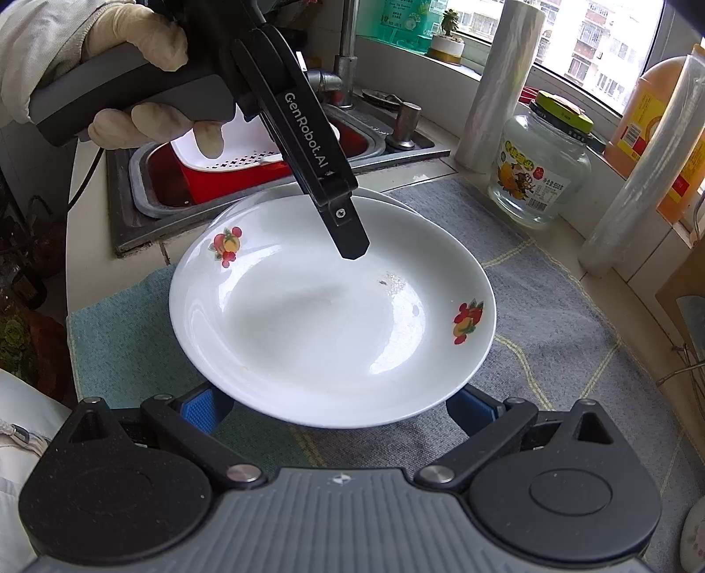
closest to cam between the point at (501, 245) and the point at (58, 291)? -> point at (501, 245)
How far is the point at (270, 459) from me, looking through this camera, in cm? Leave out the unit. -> 16.2
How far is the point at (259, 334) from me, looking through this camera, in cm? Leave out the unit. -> 16.0
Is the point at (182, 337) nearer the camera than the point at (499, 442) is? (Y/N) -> N
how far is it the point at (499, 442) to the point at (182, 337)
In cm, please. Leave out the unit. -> 11.4
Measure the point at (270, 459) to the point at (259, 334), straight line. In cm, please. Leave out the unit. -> 7.0
